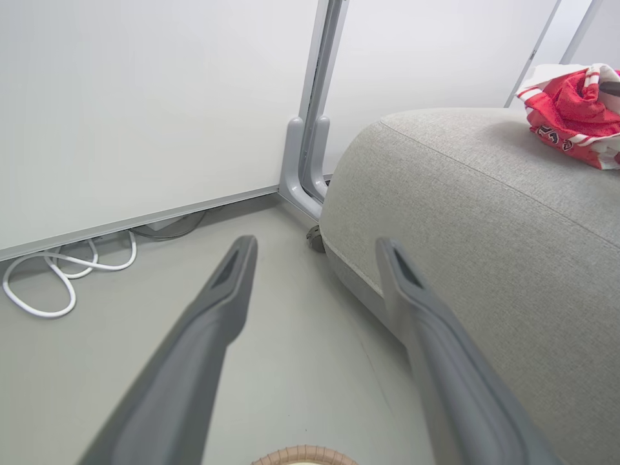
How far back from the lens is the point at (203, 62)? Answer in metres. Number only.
0.491
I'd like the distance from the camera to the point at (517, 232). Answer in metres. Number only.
0.307
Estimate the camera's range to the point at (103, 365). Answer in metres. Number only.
0.445
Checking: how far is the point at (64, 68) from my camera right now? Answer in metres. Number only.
0.390
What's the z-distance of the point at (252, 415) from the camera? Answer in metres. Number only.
0.427
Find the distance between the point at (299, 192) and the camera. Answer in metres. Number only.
0.755
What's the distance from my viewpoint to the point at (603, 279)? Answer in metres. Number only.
0.260
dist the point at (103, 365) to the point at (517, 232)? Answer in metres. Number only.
0.547
